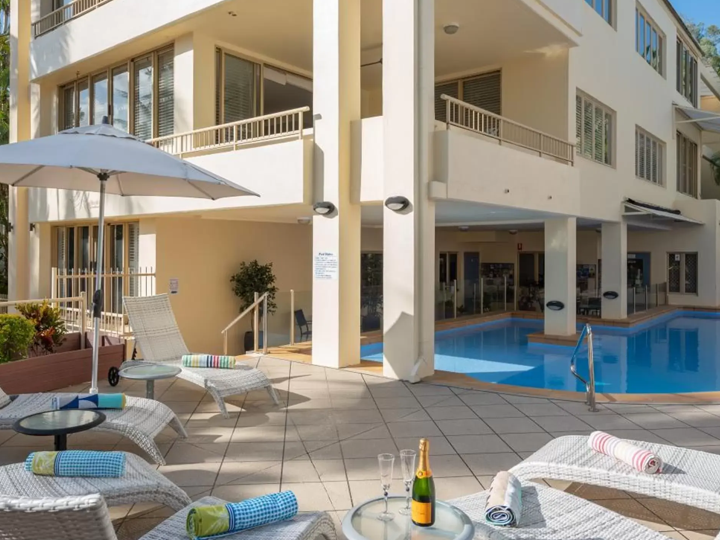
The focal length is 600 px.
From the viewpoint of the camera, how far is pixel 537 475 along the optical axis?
376cm

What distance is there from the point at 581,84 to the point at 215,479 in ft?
39.1

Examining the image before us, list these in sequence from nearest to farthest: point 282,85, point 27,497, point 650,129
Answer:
1. point 27,497
2. point 282,85
3. point 650,129

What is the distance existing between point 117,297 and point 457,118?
8593 mm

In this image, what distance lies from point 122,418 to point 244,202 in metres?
5.44

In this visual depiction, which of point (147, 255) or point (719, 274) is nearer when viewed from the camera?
point (147, 255)

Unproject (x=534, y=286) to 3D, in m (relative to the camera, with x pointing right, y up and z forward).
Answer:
(5.70, -0.50, 19.74)

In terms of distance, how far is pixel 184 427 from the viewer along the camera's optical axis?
5945 mm

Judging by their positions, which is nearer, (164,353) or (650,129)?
(164,353)

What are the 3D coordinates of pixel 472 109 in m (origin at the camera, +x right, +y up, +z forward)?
(1.81, 2.58, 9.55)

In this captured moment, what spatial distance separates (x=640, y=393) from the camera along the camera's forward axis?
9.98 meters

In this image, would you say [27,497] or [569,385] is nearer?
[27,497]

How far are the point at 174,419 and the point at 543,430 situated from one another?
3376 mm

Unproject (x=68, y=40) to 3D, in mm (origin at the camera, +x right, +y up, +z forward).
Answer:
(-6574, 5162, 13346)

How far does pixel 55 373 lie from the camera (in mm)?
7260

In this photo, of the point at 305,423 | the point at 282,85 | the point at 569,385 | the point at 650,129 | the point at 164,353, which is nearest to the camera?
the point at 305,423

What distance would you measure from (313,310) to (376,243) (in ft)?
23.0

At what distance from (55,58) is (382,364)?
35.3 feet

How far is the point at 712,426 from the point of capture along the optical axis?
5888mm

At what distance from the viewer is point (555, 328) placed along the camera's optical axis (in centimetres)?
1345

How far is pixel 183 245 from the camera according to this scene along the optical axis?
1218cm

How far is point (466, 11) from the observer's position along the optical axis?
34.0 feet

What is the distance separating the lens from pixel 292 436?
5.66 meters
